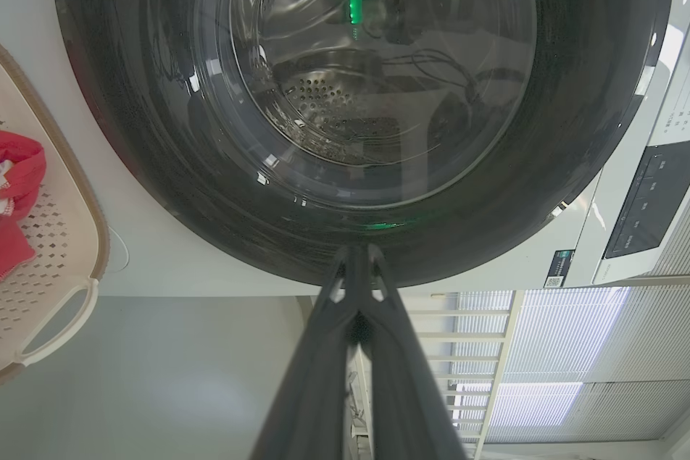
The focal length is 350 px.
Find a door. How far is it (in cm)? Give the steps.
Position in the image: (111, 125)
Endpoints: (93, 115), (632, 115)
Apparent size = 632 - 93 = 539 px
Physical size ≈ 50.7 cm
Depth = focal length × physical size / apparent size = 350 × 50.7 / 539 = 32.9 cm
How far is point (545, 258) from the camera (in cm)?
47.1
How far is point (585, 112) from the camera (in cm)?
32.1
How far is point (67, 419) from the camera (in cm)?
53.5
